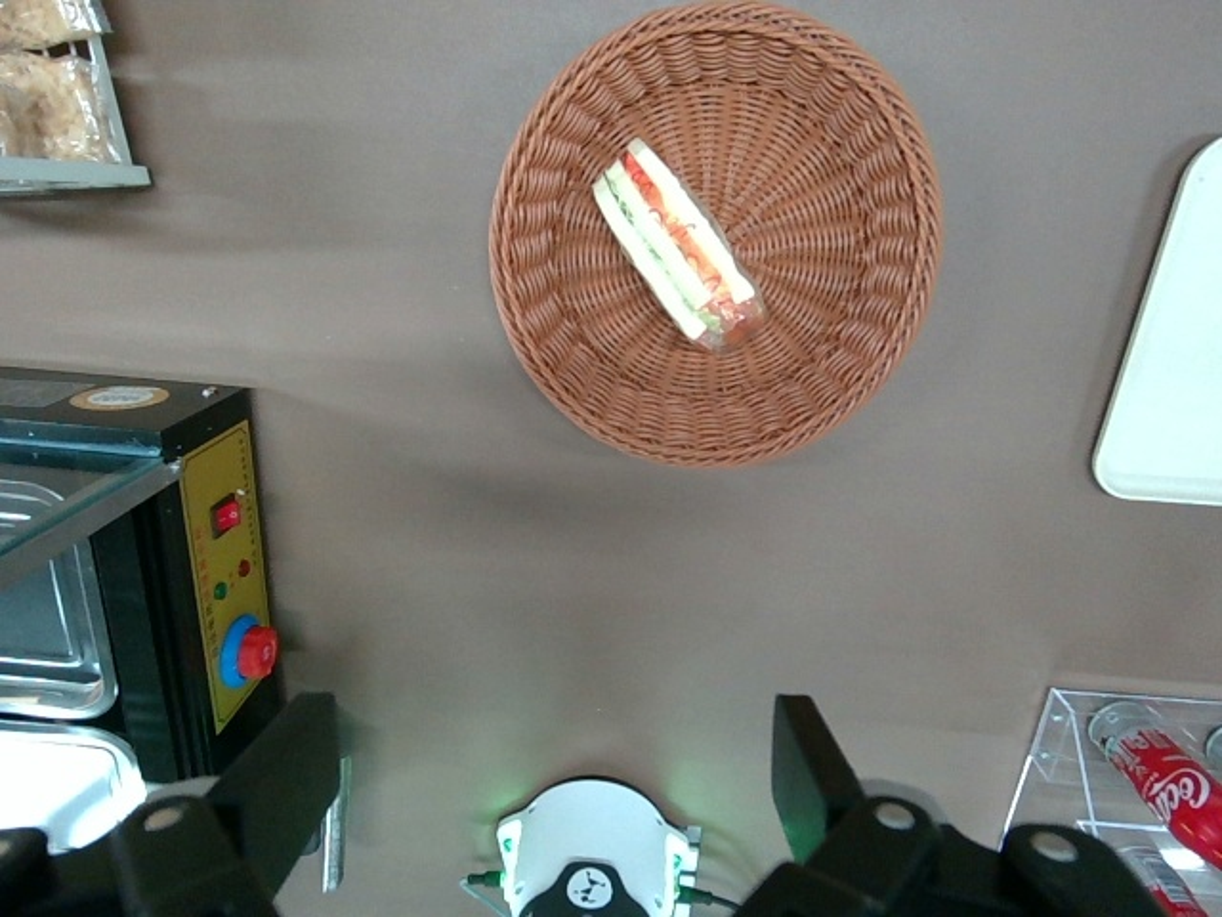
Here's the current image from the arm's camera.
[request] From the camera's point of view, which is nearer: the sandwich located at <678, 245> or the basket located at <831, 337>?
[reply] sandwich
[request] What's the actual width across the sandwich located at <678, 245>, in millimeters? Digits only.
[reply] 53
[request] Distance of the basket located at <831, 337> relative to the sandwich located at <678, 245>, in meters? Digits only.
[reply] 0.151
